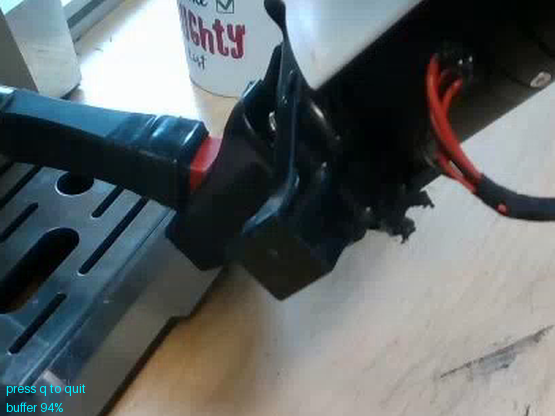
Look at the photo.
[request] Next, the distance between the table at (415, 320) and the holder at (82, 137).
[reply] 210 mm.
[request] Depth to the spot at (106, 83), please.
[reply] 579 mm.
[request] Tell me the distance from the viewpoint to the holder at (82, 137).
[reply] 287 mm.
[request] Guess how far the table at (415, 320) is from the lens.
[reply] 423 mm.
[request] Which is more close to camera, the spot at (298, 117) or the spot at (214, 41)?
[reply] The spot at (298, 117).
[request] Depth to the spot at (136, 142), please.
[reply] 282 mm.
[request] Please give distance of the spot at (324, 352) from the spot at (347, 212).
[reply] 213 mm.
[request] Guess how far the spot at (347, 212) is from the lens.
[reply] 209 mm.
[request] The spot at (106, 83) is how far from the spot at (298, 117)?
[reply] 386 mm.
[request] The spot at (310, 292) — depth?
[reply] 438 mm.
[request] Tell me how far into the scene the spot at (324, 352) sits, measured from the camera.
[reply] 409 mm.
